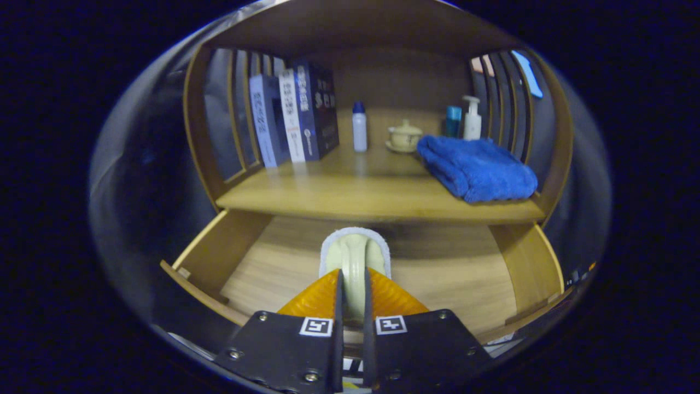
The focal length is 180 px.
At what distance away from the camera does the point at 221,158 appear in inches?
19.32

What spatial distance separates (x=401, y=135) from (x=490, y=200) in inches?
9.51

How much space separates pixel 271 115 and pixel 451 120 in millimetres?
408

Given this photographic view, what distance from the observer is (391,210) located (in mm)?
203

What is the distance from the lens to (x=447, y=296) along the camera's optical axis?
19.8 centimetres

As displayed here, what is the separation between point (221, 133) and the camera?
443 millimetres

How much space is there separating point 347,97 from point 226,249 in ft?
1.637

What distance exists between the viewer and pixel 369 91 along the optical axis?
0.387 metres

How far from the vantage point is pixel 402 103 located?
15.51 inches

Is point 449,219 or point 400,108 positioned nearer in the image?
point 449,219

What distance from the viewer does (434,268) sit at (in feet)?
0.810

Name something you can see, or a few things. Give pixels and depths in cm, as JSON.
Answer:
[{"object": "teal container", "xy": [452, 121], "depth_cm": 33.3}, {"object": "open drawer", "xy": [219, 257], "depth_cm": 22.5}, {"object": "saucer", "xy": [402, 150], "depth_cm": 37.0}, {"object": "folded blue towel", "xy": [475, 167], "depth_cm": 18.3}, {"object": "counter", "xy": [339, 191], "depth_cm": 24.8}, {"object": "blue cap", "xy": [359, 107], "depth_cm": 34.6}]

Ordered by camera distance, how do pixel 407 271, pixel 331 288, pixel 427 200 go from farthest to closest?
pixel 407 271
pixel 427 200
pixel 331 288

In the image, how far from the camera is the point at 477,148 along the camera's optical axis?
0.248 meters

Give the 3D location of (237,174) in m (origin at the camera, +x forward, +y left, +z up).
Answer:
(0.298, 0.229, 0.068)

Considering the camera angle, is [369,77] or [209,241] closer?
[209,241]

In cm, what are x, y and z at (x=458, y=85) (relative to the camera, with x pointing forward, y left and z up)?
(32.1, -29.0, 37.7)

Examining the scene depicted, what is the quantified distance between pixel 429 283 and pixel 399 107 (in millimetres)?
467
